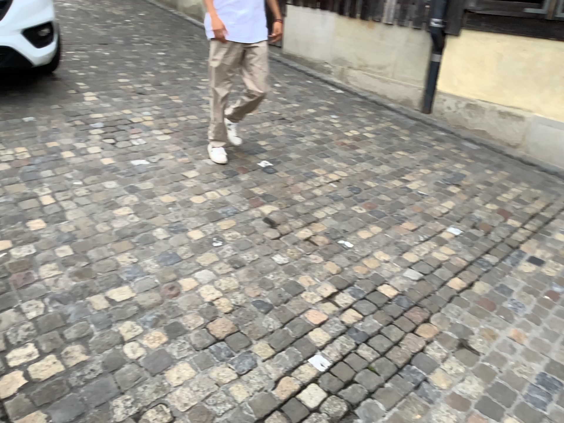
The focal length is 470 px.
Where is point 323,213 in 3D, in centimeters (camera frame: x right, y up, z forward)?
(28, -1, 281)

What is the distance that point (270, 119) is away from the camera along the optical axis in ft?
13.9

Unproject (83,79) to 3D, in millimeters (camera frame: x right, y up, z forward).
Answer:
(-1878, 1285, 4531)

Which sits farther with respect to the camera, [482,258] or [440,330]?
[482,258]

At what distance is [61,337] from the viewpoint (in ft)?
5.68

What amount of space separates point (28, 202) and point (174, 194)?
0.77 meters

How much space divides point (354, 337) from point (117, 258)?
1.15 meters

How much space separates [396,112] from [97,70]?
3143 mm

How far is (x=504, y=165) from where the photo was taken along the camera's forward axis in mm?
3871

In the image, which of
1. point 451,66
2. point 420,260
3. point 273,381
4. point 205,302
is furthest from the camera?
point 451,66

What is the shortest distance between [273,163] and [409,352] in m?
1.82

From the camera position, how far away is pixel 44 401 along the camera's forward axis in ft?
4.92

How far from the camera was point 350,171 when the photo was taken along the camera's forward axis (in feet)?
11.2

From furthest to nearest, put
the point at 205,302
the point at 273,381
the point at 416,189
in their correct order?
1. the point at 416,189
2. the point at 205,302
3. the point at 273,381

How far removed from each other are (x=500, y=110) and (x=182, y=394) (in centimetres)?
371

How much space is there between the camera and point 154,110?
4.03 meters

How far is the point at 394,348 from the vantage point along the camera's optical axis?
75.4 inches

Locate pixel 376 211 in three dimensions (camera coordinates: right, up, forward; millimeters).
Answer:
(620, 2, 2916)

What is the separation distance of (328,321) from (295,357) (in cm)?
26

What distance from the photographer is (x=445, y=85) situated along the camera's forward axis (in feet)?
14.8

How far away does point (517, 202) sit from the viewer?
3254 mm

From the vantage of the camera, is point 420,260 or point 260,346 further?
point 420,260

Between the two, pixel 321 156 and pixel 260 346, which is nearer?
pixel 260 346
